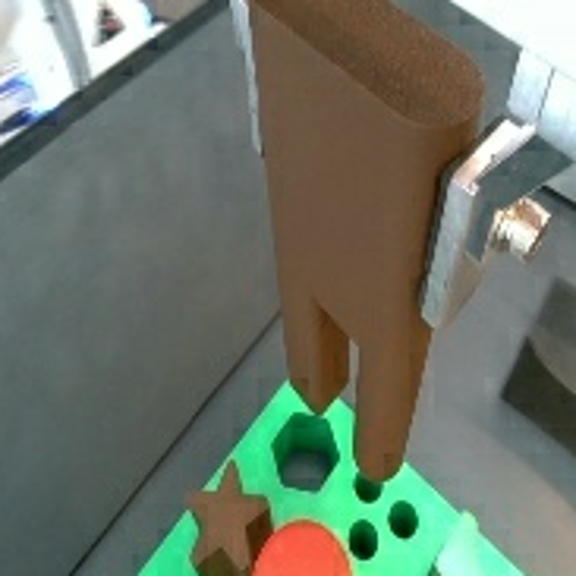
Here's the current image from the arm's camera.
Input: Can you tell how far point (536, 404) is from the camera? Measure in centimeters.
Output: 42.1 centimeters
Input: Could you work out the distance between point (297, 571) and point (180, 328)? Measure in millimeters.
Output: 238 millimeters
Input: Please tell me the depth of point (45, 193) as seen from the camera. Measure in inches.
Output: 15.4 inches
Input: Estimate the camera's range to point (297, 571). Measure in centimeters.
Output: 24.4 centimeters
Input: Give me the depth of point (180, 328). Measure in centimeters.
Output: 44.6 centimeters
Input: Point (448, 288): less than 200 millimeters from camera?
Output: Yes
